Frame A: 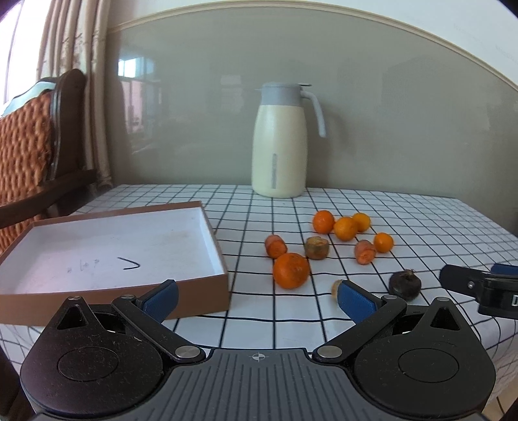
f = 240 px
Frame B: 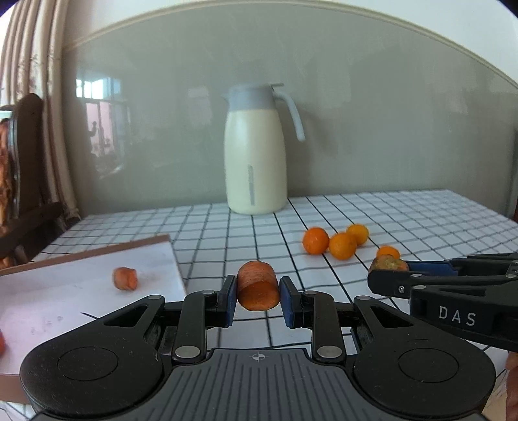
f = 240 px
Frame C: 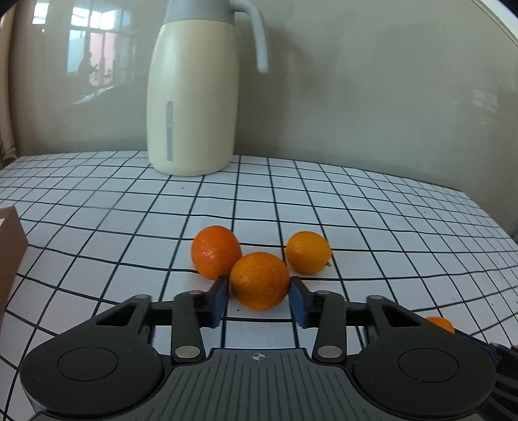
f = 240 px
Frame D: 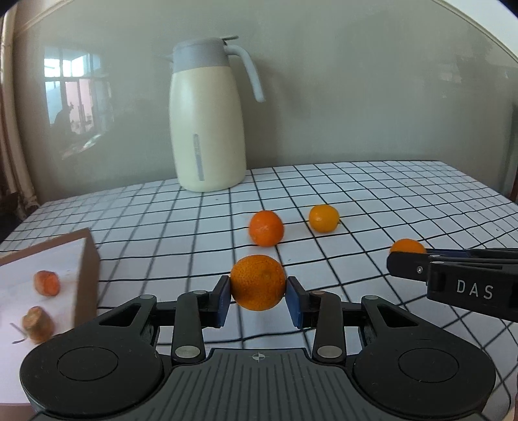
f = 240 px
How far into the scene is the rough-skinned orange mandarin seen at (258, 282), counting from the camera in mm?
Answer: 134
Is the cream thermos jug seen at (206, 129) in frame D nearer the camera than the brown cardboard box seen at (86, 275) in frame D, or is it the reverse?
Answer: brown cardboard box
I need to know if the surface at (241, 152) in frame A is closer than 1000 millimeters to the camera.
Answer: yes
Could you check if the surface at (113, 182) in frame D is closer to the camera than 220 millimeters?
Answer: no
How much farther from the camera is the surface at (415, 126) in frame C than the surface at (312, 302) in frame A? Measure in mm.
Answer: 160
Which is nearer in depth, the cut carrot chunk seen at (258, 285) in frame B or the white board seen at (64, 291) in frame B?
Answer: cut carrot chunk
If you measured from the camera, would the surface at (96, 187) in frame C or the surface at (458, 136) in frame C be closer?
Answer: surface at (96, 187) in frame C
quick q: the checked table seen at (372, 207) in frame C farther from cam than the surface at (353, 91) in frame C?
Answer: no
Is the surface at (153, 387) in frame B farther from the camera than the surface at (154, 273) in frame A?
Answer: no
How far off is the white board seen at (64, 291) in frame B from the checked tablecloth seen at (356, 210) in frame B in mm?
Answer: 563
